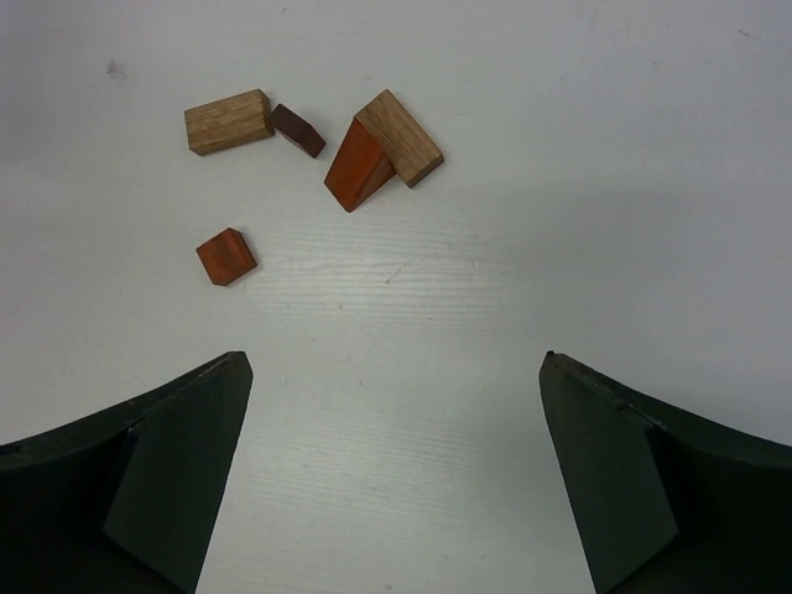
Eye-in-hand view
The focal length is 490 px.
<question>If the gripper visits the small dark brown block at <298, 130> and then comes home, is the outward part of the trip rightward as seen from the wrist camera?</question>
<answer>No</answer>
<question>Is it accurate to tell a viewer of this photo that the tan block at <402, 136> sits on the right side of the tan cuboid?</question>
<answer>Yes</answer>
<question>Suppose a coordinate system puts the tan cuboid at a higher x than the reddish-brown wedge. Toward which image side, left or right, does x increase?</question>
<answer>Left</answer>
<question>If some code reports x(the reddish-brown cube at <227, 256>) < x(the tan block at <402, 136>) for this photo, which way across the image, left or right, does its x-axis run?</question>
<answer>Right</answer>
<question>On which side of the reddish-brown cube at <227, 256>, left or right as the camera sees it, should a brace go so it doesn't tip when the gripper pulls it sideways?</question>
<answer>Right</answer>
